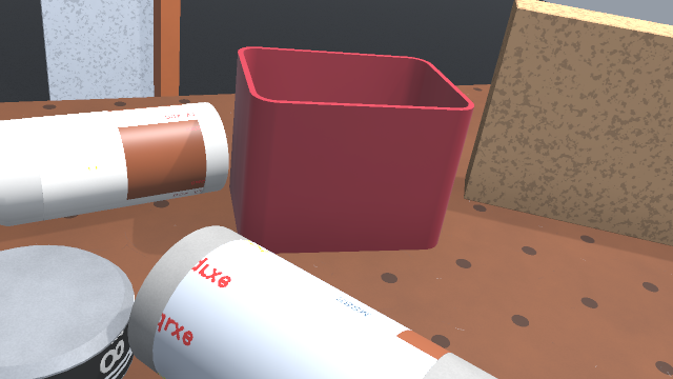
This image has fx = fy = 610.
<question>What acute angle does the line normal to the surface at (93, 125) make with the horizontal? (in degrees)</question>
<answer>73 deg.</answer>
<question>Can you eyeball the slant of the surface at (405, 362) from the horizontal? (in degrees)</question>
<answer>3 deg.</answer>
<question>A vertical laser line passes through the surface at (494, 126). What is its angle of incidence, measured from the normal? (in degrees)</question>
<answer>90 deg.</answer>
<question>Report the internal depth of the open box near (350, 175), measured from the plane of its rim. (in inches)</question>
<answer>3.7 inches.</answer>
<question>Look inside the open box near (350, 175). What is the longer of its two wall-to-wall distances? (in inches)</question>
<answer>4.9 inches.</answer>
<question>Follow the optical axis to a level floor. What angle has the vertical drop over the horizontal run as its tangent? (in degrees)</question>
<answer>29 deg.</answer>
